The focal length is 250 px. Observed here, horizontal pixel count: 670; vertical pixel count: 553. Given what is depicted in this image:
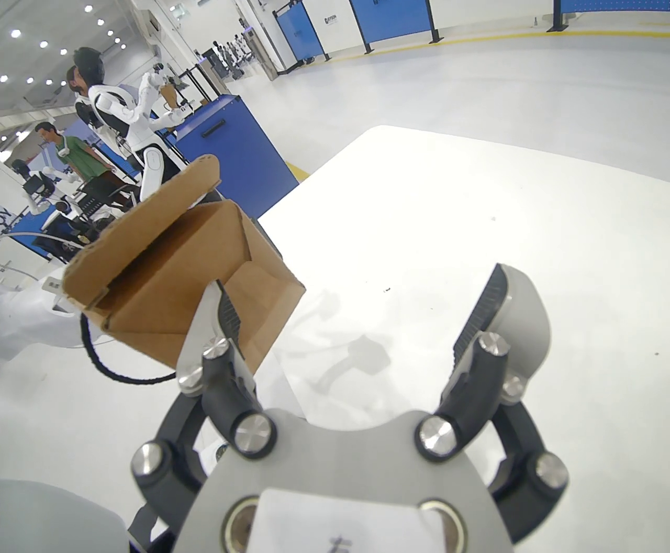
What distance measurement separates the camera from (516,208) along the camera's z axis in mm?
401

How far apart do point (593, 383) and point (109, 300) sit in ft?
1.29

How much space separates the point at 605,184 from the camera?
0.36 meters

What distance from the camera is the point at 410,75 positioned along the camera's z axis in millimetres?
2716

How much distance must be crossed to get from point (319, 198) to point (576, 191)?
497 mm

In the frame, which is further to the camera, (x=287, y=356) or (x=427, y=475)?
(x=287, y=356)

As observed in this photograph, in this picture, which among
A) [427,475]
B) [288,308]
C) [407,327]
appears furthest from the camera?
[407,327]

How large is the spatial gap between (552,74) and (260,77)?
18.359 feet

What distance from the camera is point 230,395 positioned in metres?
0.07

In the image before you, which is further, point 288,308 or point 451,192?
point 451,192

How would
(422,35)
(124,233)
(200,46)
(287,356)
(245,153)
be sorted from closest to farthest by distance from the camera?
(124,233) < (287,356) < (245,153) < (422,35) < (200,46)

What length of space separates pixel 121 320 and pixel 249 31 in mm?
6527

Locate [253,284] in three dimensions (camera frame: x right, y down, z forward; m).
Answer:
(-0.054, 0.016, 0.154)

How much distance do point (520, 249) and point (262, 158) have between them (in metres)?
1.35

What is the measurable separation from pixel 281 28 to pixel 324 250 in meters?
6.18

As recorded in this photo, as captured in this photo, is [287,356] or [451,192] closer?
[287,356]

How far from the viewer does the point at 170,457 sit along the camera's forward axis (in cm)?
6.0

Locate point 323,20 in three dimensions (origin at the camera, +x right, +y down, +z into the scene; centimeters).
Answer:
(-29.6, -397.2, 407.5)

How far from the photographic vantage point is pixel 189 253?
0.12 metres

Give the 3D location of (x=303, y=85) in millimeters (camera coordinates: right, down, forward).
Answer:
(-640, -2995, 4305)

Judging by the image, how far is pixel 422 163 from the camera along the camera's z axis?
57.2 centimetres

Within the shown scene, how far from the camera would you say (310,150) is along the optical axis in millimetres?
2471

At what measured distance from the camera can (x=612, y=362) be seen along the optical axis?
23.8cm
